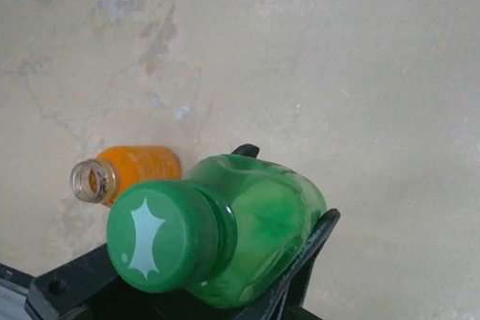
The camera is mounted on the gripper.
Q1. In this wrist-camera shot, is the green bottle at (x=210, y=230) to the right or the left of the orange bottle at (x=126, y=166)?
A1. Right

Q2. What is the depth of the orange bottle at (x=126, y=166) relative to the green cap at (x=162, y=221), as seen from the camera: farther or closer?
A2. Farther

Q3. Hey, can you tell me if the green cap at (x=162, y=221) is wider than 6 centimetres? Return a boolean.
A3. False

Q4. The green bottle at (x=210, y=230) is where the orange bottle at (x=126, y=166) needs to go. Does it have to move closer to the camera or farther from the camera?
A4. Closer

Q5. which way does the orange bottle at (x=126, y=166) move in the image to get to the green cap at (x=162, y=221), up or down?
A5. Down

